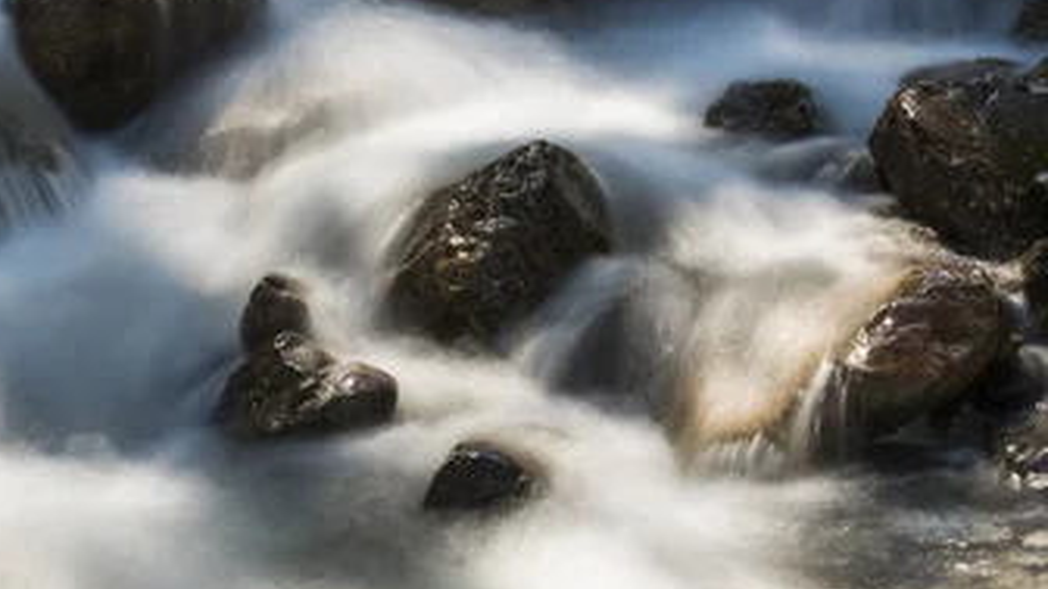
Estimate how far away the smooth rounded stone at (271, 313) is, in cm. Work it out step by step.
Edges: (271, 272), (271, 343)
Real span ~ 22.3 cm
Apparent span = 343 - 272 = 71 px
Focal length ~ 1920 px
Distance from the camera = focal length * real span / apparent span = 1920 * 22.3 / 71 = 603.0 cm
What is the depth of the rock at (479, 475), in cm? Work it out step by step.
Edges: (430, 480), (536, 480)
Real span ~ 28.0 cm
Apparent span = 536 - 430 = 106 px
Distance from the camera = focal length * real span / apparent span = 1920 * 28.0 / 106 = 507.2 cm
